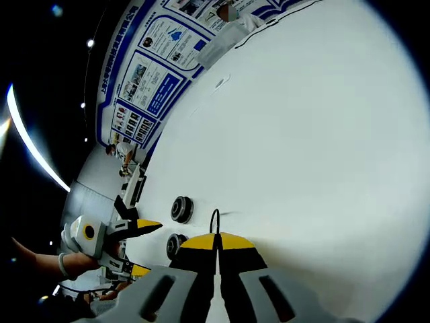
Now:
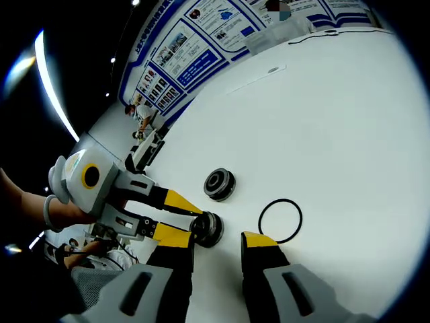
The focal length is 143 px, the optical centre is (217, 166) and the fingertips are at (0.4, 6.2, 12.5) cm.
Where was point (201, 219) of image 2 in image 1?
[171, 240]
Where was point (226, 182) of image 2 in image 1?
[184, 206]
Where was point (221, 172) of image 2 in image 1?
[179, 200]
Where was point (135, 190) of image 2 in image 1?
[119, 229]
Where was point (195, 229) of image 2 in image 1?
[169, 250]
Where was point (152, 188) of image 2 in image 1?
[128, 224]
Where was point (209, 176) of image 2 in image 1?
[173, 205]
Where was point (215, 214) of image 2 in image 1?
[181, 234]
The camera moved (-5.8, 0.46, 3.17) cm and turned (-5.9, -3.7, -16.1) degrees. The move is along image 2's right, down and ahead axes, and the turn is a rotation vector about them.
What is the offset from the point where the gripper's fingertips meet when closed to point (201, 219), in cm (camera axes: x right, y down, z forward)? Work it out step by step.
Match in image 1: (171, 240)
Lens distortion: too large to triangulate
Depth by eye ≈ 15.7 cm
Right of the camera ≈ -1.9 cm
Down from the camera ≈ 6.1 cm
Offset = (right, down, depth) − fingertips = (-1.9, 6.1, 15.7) − (0.4, 6.2, 12.5) = (-2.3, -0.1, 3.2) cm
Would closing now pinch that exact spot? no
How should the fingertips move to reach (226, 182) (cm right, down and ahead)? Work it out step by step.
Match in image 1: (184, 206)
Lens distortion: too large to triangulate
Depth by eye ≈ 17.4 cm
Right of the camera = (x − centre x) × depth / focal length = (226 − 217) × 17.4 / 143 = 1.1 cm
Down from the camera = (y − centre y) × depth / focal length = (182 − 166) × 17.4 / 143 = 1.9 cm
Offset = (right, down, depth) − fingertips = (1.1, 1.9, 17.4) − (0.4, 6.2, 12.5) = (0.7, -4.3, 4.9) cm
Would closing now pinch that exact spot? no
